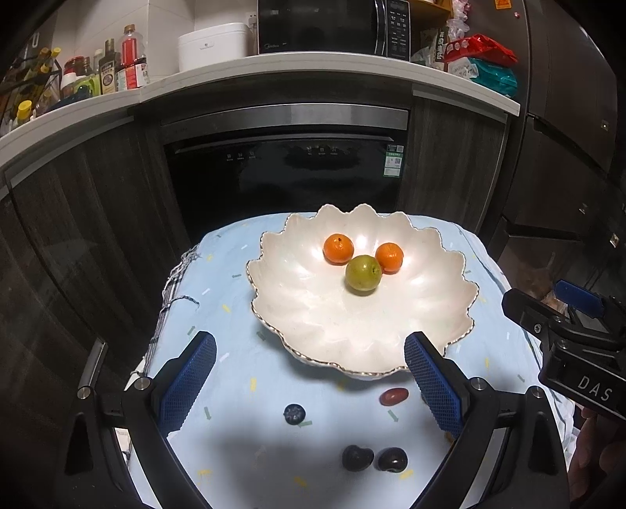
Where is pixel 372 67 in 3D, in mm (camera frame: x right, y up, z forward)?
(124, 396, 338)

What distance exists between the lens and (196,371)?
0.08m

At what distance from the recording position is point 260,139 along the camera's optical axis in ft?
1.55

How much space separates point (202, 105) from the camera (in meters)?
0.40

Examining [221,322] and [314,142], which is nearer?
[221,322]

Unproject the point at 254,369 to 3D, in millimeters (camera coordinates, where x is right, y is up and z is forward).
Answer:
(-61, -114, 245)

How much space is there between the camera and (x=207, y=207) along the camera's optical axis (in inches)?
22.98

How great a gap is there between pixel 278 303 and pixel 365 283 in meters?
0.11

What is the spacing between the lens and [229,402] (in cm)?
21.3

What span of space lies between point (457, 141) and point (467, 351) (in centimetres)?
51.2

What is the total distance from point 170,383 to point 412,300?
310 mm

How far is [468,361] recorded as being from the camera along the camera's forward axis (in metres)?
0.23

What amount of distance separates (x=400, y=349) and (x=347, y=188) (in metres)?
0.43

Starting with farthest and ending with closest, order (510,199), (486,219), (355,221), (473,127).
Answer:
(486,219) → (510,199) → (473,127) → (355,221)

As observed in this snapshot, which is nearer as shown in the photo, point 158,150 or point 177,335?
point 177,335

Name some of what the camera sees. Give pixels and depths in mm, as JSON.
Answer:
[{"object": "green round fruit", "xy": [363, 273], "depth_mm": 295}, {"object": "scalloped white bowl", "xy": [313, 322], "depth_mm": 287}, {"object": "red oblong fruit", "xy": [394, 396], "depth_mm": 208}, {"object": "dark built-in oven", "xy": [285, 177], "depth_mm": 543}, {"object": "pale blue cloth", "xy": [220, 297], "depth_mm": 322}, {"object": "blueberry", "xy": [294, 413], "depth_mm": 200}]

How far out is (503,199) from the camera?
51.9cm

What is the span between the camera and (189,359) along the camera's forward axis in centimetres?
8.0
